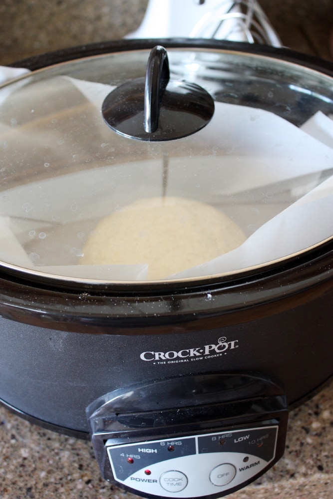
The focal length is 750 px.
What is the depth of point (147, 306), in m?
0.640
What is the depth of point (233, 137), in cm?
80.3
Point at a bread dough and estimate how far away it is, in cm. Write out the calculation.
Position in the image: (162, 235)
Opposite edges: (86, 243), (240, 229)
Apparent span = sqrt((240 - 86)^2 + (243 - 229)^2) = 155 px
Actual span: about 15.0 cm
Distance from the camera = focal length * actual span / apparent span = 750 * 15.0 / 155 = 72.6 cm
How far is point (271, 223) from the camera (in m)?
0.712
